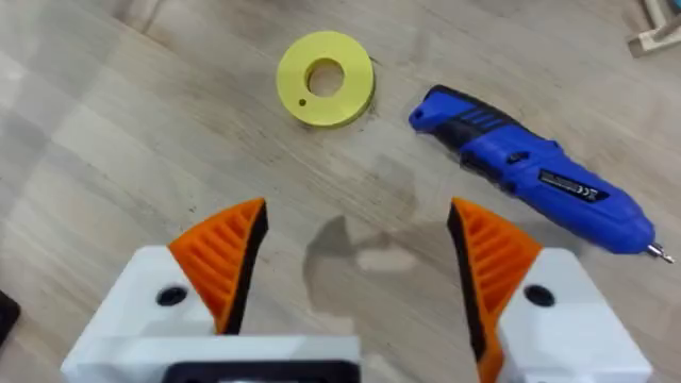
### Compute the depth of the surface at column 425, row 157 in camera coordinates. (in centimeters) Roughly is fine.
35 centimeters

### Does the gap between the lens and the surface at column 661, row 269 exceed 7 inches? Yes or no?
yes

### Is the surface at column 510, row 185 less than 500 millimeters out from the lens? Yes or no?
yes

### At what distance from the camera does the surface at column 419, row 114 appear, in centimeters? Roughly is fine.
33 centimeters

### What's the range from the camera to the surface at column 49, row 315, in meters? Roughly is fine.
0.38 meters

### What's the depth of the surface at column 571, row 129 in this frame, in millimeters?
341 millimeters

